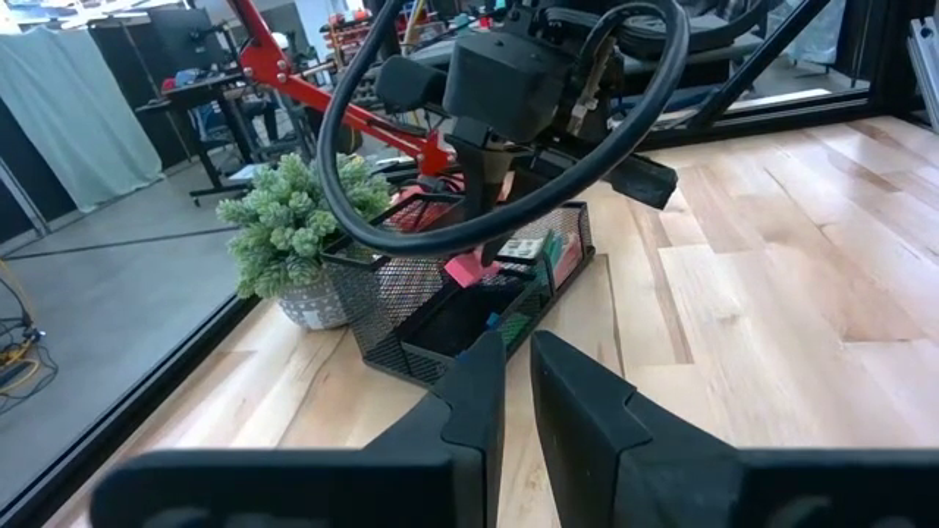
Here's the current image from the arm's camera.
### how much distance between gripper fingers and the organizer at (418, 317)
25.5 centimetres.

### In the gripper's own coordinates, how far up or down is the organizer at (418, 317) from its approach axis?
10.4 centimetres down.

